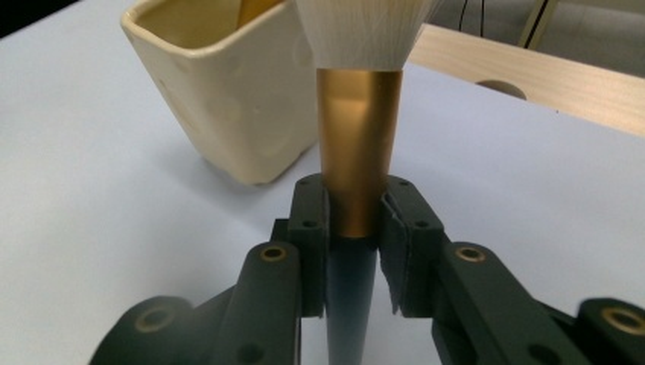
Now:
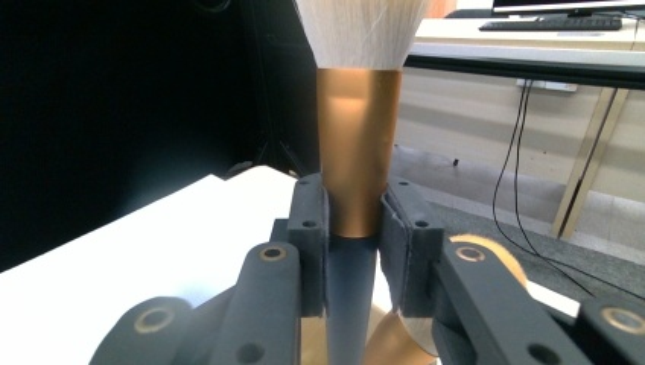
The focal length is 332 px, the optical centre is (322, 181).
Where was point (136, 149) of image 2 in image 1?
out of view
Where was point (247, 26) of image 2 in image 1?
out of view
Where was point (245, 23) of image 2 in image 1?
out of view
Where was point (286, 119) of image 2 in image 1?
out of view
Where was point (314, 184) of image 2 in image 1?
on the gripper
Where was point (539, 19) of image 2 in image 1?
out of view
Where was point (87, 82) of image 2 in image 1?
out of view
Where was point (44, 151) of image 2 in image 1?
out of view
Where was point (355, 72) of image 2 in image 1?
moved
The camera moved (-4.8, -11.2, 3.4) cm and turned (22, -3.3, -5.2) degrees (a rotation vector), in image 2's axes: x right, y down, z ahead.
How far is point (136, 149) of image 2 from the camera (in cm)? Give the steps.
In image 1: out of view, so can't triangulate
Depth ≈ 121.2 cm
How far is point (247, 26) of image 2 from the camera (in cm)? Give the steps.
In image 1: out of view, so can't triangulate
Depth ≈ 135.9 cm
